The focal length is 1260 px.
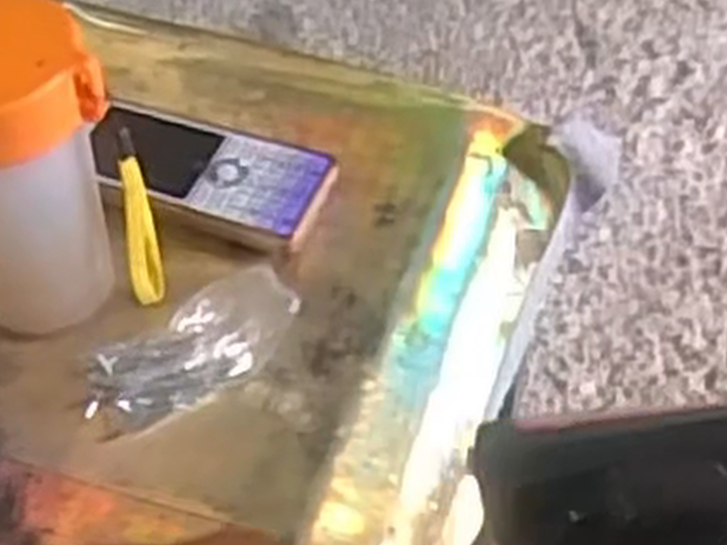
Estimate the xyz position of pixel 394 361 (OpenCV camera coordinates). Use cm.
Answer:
(1.2, 3.6, 51.1)

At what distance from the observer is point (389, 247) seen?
55.0 centimetres

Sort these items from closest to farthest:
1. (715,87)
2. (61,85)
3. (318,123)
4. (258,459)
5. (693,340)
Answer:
1. (61,85)
2. (258,459)
3. (318,123)
4. (693,340)
5. (715,87)

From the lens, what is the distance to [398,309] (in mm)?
530

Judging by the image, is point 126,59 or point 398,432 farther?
point 126,59

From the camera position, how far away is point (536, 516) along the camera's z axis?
0.967 ft

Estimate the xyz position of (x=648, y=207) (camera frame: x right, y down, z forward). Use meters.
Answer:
(0.281, -0.063, 1.321)

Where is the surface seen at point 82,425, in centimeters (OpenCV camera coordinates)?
(-11.1, 6.0, 48.6)

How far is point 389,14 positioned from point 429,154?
100.2 cm

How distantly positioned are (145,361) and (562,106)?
1.011m

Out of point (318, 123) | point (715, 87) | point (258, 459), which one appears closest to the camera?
point (258, 459)

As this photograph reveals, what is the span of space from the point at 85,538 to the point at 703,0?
1247 mm

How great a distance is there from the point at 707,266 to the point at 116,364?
0.890 meters

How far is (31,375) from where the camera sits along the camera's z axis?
1.652ft

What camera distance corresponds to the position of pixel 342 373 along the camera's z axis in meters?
0.506

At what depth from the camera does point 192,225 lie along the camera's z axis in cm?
54.6

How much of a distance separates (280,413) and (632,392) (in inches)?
28.04

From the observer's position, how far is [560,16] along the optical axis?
5.043 feet

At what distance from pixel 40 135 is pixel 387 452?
0.581 feet

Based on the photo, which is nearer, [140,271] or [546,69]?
[140,271]

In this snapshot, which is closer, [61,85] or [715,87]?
[61,85]

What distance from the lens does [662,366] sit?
1177 mm

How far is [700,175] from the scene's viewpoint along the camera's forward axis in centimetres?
135.4
